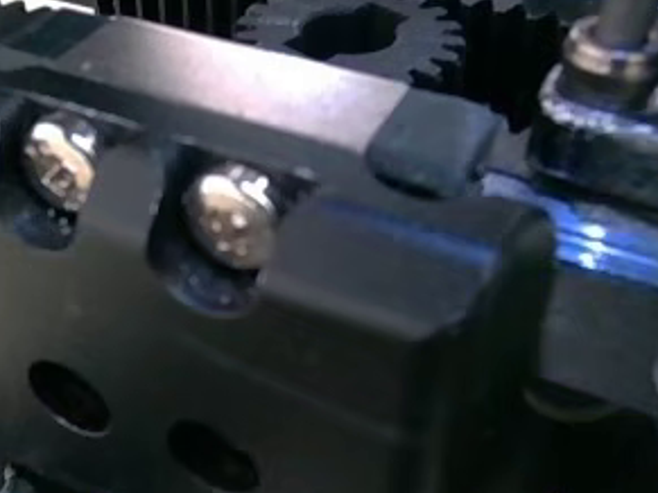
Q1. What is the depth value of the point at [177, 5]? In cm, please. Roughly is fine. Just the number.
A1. 8

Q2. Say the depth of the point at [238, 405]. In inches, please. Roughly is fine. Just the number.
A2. 2

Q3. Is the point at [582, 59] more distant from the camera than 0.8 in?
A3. yes

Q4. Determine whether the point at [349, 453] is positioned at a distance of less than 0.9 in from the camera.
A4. no

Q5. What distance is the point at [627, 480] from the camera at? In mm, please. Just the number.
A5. 73

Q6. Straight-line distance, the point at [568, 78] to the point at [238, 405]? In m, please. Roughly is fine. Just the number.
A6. 0.03

